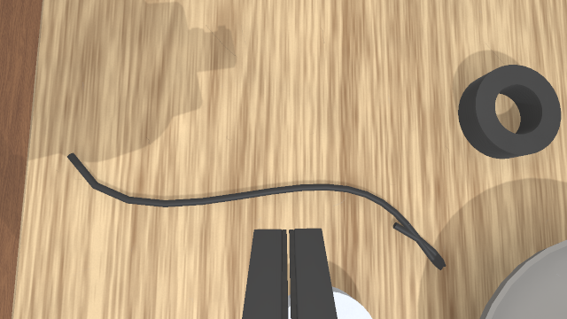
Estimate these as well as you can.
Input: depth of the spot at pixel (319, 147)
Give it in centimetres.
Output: 24.2 centimetres
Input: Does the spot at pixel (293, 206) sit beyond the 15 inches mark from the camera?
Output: no
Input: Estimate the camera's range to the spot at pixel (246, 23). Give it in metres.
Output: 0.246 metres
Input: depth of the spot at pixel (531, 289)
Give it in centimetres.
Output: 23.8 centimetres
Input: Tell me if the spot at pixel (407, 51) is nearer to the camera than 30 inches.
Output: yes
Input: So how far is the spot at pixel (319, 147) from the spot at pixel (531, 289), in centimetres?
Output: 15.7 centimetres
